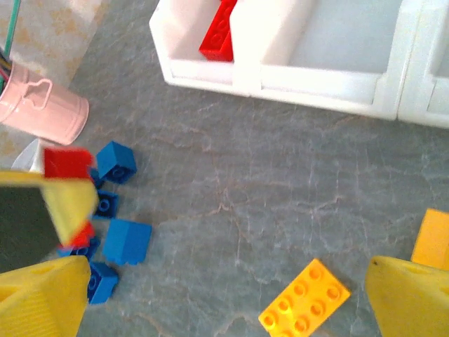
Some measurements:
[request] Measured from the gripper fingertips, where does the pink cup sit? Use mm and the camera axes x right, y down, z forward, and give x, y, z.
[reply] -276, -123, 299
